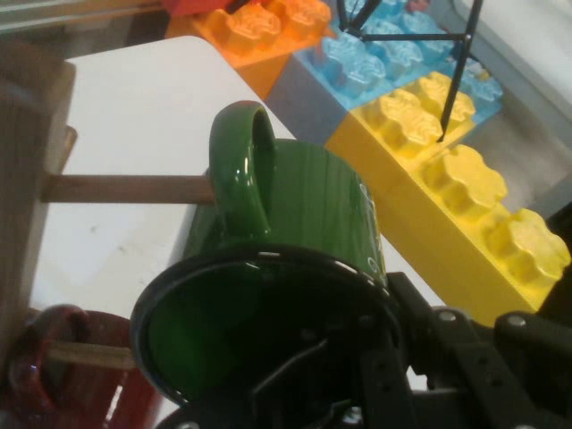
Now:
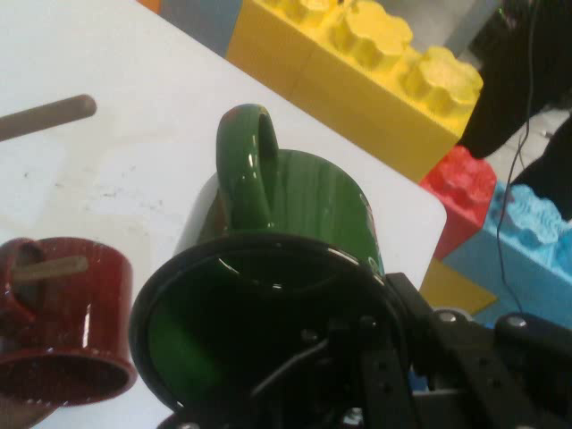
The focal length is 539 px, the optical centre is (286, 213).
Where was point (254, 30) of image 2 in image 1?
[347, 145]
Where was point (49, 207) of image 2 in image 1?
[104, 268]
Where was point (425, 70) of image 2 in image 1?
[514, 230]
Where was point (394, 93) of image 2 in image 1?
[474, 243]
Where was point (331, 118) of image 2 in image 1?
[400, 249]
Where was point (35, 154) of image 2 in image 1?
[109, 209]
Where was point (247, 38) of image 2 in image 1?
[338, 150]
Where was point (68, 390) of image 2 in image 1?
out of view
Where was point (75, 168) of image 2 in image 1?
[143, 234]
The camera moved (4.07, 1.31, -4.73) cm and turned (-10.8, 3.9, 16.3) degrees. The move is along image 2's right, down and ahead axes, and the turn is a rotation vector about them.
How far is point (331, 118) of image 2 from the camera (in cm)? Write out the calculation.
In image 1: (400, 249)
Lens distortion: small
Corrected for the turn = (400, 249) rotated by (10.8, -3.9, -16.3) degrees = (355, 120)
Shift in x = 355 - 331 = 24 px
Pixels from centre = 355 - 286 = 69 px
Depth = (focal length * move right - pixels from centre * move ahead) / shift = (539 * 4.07 - 69 * (-4.73)) / 24 = (2193.73 - (-326.37)) / 24 = 2520.1 / 24 = 105.0 cm
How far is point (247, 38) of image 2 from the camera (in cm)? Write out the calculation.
In image 1: (338, 150)
Lens distortion: small
Corrected for the turn = (338, 150) rotated by (10.8, -3.9, -16.3) degrees = (268, 38)
Shift in x = 268 - 247 = 21 px
Pixels from centre = 268 - 286 = -18 px
Depth = (focal length * move right - pixels from centre * move ahead) / shift = (539 * 4.07 - (-18) * (-4.73)) / 21 = (2193.73 - 85.14) / 21 = 2108.59 / 21 = 100.4 cm
